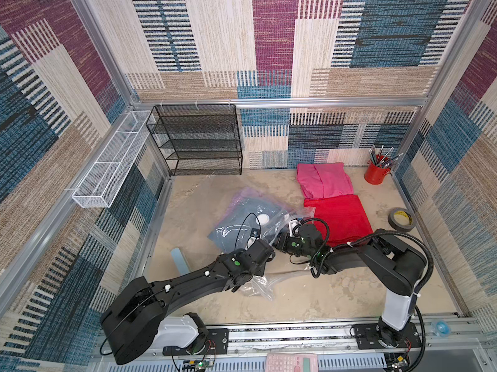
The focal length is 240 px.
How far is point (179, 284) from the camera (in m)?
0.490
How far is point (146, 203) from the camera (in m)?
1.071
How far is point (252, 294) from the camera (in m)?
0.830
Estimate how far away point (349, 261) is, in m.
0.619
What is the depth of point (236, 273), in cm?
58.6
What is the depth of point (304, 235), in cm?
72.4
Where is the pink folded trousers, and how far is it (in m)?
(318, 180), 1.106 m
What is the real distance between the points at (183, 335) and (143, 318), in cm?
21.8
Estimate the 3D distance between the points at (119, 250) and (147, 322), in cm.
57.9
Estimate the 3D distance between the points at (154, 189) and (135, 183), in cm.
16.6
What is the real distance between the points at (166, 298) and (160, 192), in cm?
86.5
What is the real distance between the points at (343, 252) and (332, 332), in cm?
33.9
